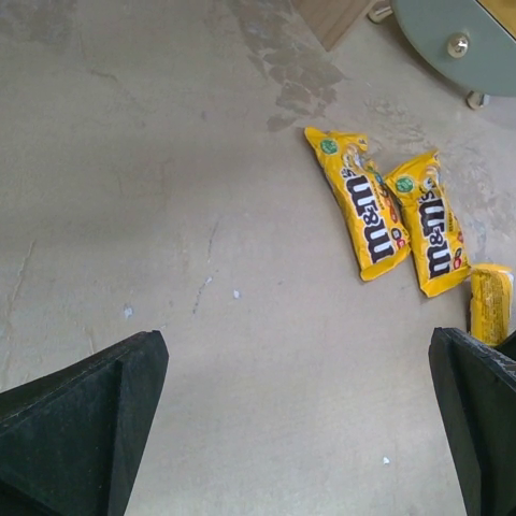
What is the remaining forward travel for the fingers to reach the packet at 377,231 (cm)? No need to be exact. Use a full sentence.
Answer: Measured along the approach axis, the fingertips are short of the packet at 377,231 by 19 centimeters.
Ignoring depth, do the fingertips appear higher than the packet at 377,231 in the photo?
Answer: No.
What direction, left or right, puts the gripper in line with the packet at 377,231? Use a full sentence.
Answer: For alignment with the packet at 377,231, the direction of travel is right.
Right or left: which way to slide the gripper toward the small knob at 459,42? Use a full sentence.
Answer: Horizontally, the small knob at 459,42 is offset from the gripper to the right.
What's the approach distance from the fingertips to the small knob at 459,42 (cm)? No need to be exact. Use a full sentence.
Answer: Moving straight along its axis, the tool tip reaches the level of the small knob at 459,42 after 38 centimeters.
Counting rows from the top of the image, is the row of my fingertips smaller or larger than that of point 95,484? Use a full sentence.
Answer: The row number is smaller for the fingertips.
